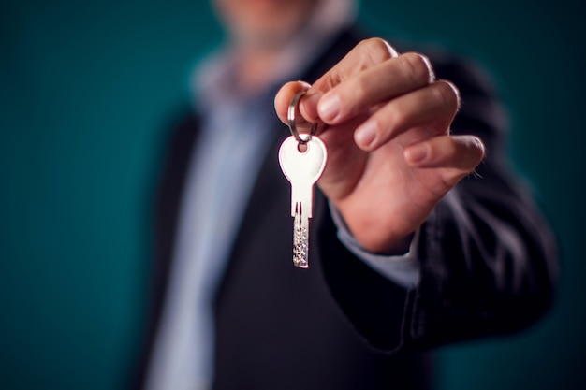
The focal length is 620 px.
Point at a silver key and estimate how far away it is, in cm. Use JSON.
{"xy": [301, 187], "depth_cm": 28.3}
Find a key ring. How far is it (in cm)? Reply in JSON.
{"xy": [292, 120], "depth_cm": 27.2}
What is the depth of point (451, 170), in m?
0.282
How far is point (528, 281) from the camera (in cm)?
42.5
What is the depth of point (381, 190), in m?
0.313
